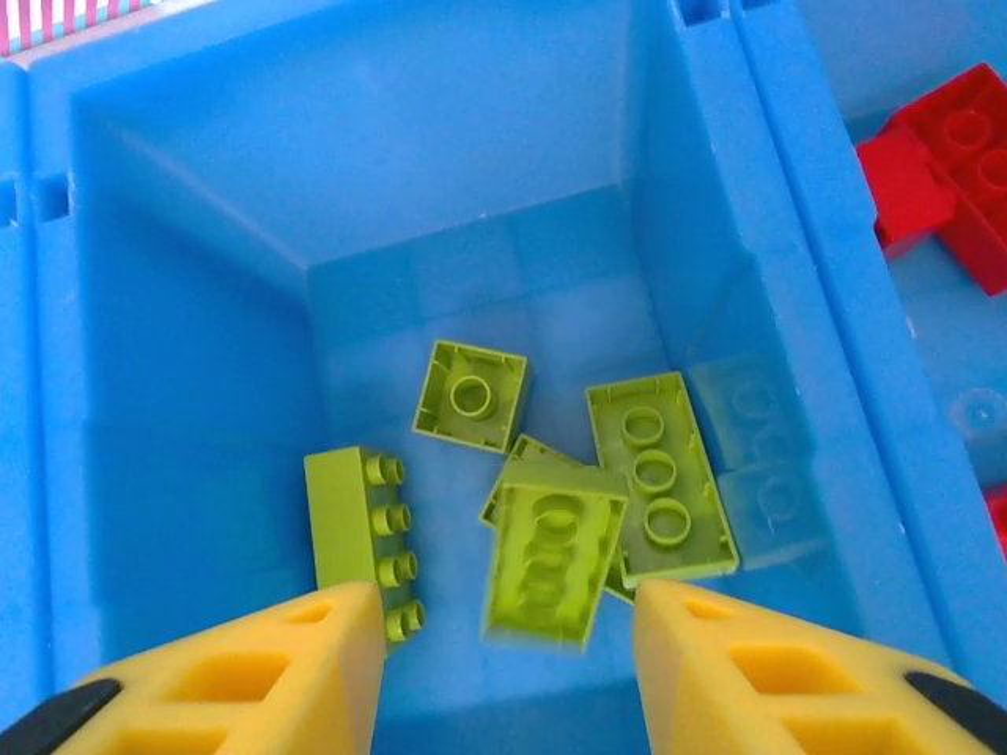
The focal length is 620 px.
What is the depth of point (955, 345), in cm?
20.0
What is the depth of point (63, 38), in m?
0.306
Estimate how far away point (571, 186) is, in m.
0.222
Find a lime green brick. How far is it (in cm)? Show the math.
Position in the image: (362, 519)
Edge pixels: (315, 555), (404, 544)
Size in pixels = sqrt((404 - 315)^2 + (555 - 544)^2) = 90 px
Actual size: about 3.0 cm
Distance from the camera = focal length * actual size / size in pixels = 620 * 3.0 / 90 = 20.7 cm
